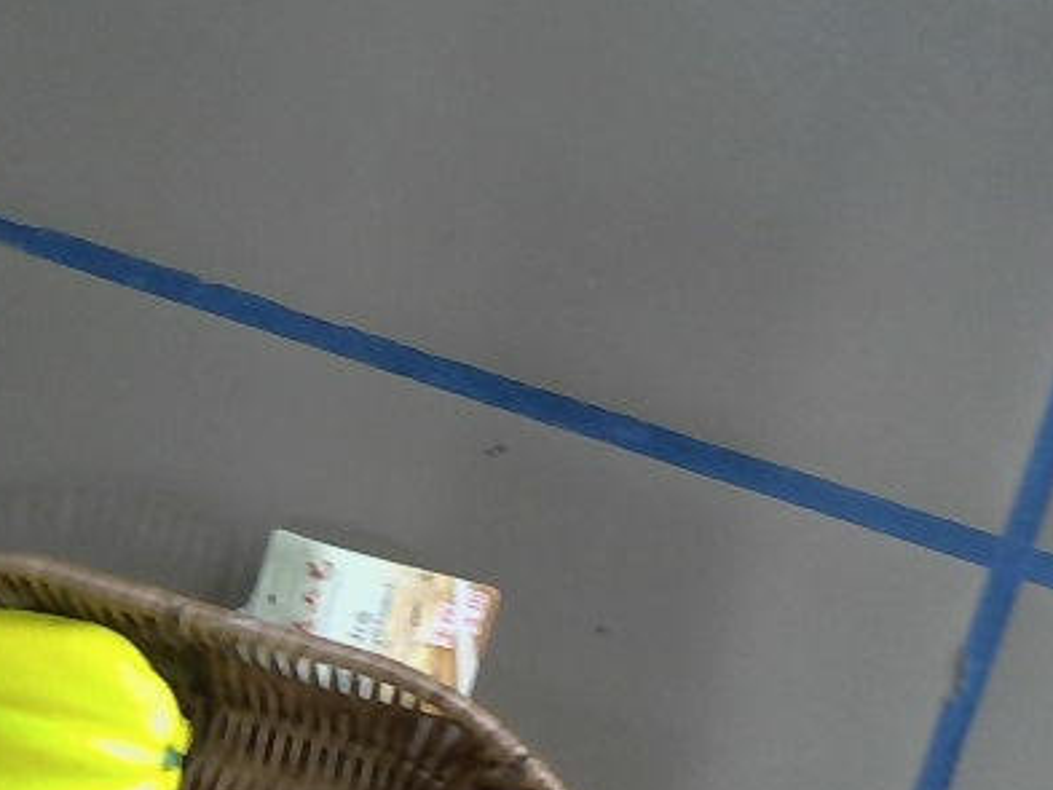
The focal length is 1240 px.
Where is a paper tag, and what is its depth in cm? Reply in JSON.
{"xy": [424, 619], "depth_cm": 38.0}
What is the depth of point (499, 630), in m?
0.38
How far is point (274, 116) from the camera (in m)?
0.40
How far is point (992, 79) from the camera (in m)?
0.38
